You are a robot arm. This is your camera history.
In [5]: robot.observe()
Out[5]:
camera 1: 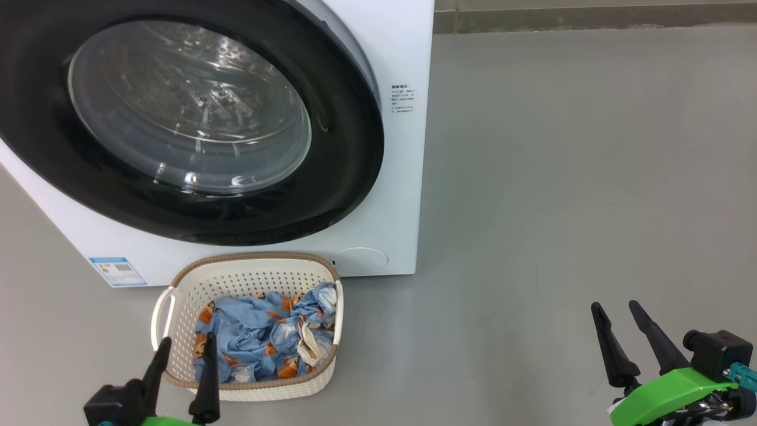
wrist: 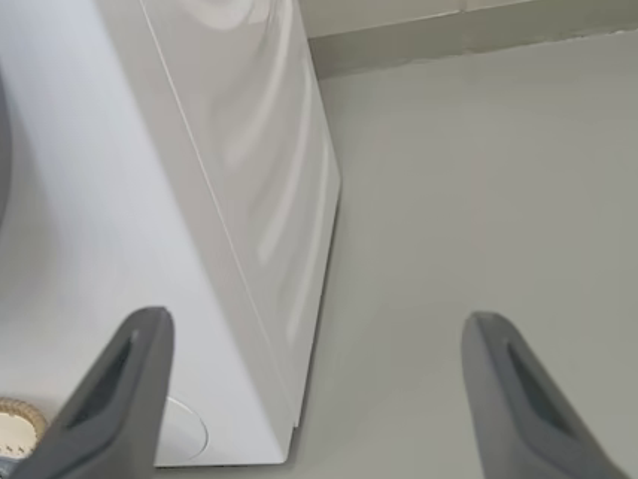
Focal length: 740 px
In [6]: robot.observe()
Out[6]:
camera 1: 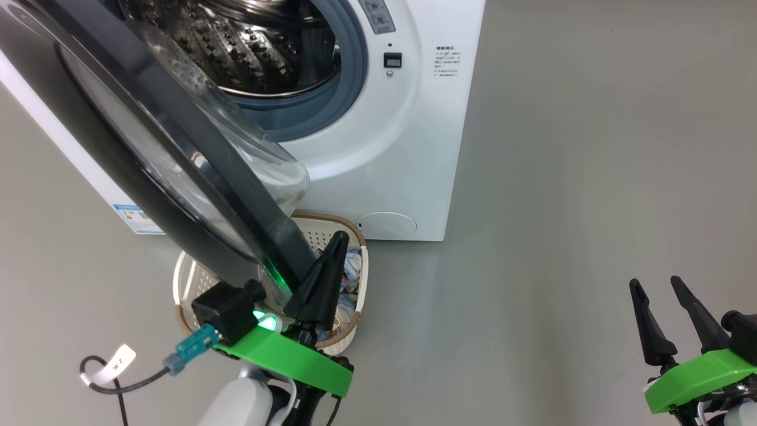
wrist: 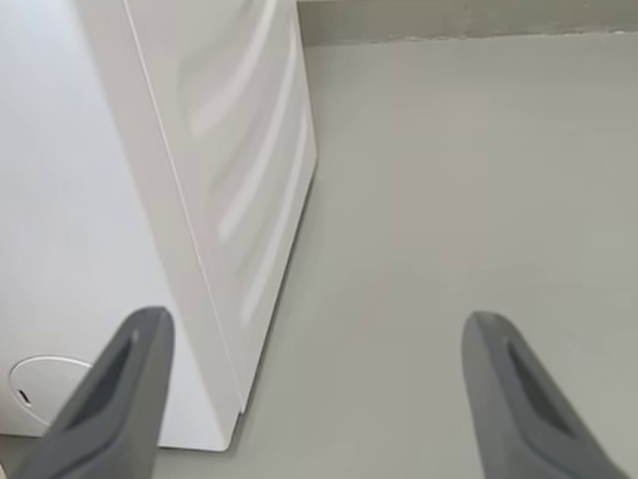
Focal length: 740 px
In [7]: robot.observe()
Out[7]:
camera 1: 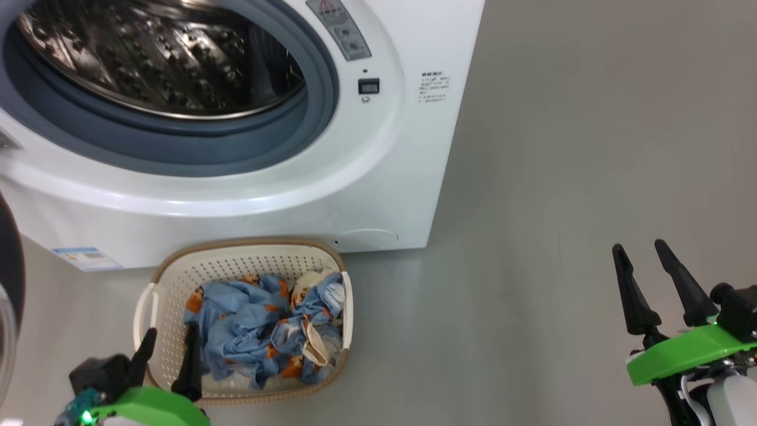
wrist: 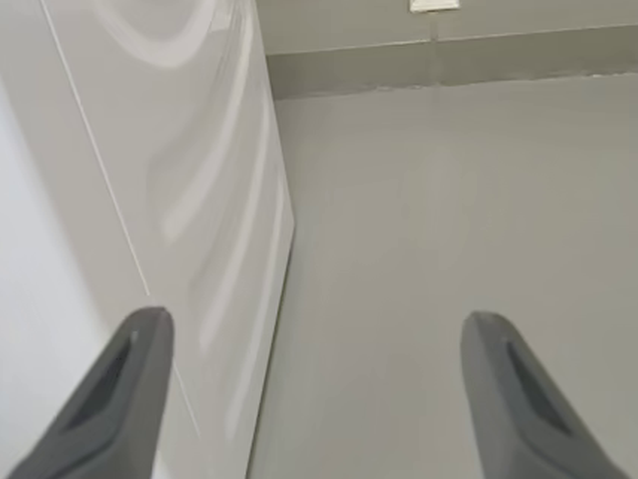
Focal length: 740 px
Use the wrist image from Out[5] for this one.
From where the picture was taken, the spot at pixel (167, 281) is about 0.479m away.
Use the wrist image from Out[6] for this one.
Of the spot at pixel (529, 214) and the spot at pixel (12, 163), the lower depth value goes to the spot at pixel (12, 163).
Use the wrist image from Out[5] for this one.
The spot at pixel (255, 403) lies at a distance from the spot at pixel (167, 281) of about 0.130m.
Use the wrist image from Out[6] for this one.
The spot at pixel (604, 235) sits 0.739m from the camera.
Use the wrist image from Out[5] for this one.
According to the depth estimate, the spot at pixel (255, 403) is 0.552m from the camera.
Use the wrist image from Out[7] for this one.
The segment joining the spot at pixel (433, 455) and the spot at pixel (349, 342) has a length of 0.144m.
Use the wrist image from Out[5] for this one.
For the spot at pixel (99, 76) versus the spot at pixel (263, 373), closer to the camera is the spot at pixel (99, 76).
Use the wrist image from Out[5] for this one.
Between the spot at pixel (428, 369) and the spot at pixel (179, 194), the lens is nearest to the spot at pixel (179, 194).
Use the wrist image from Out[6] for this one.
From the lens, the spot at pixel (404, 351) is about 0.655m away.
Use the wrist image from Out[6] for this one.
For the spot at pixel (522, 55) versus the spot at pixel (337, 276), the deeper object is the spot at pixel (522, 55).
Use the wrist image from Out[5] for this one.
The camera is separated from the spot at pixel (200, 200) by 0.473m.
